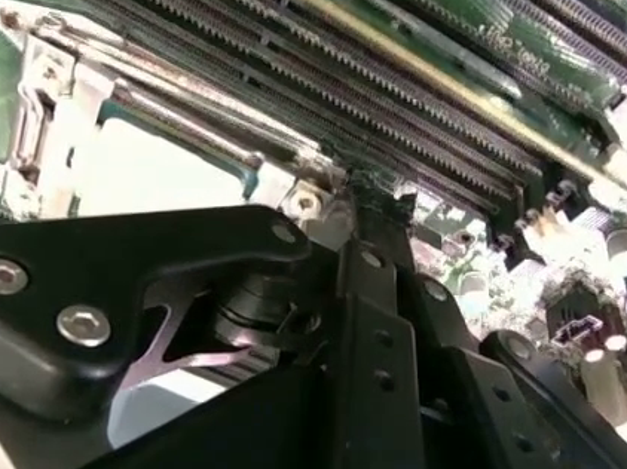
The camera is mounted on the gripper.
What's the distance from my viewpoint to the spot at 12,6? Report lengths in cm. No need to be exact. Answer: 14 cm
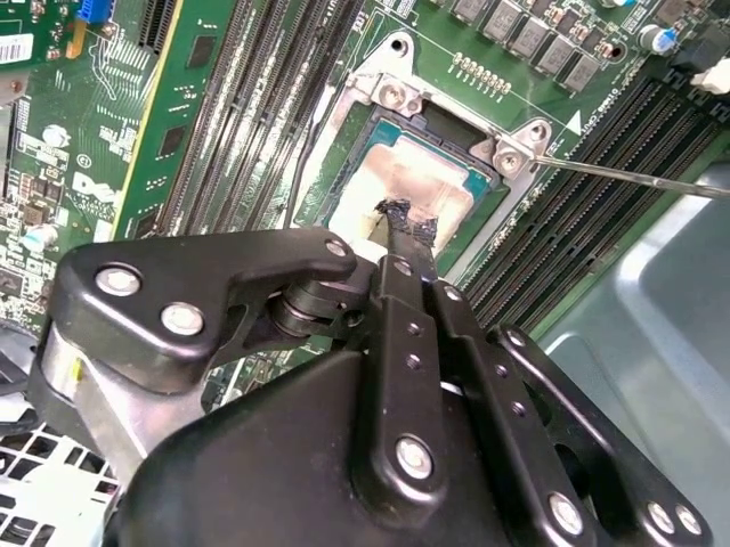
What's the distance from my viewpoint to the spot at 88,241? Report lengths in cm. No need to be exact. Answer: 18 cm
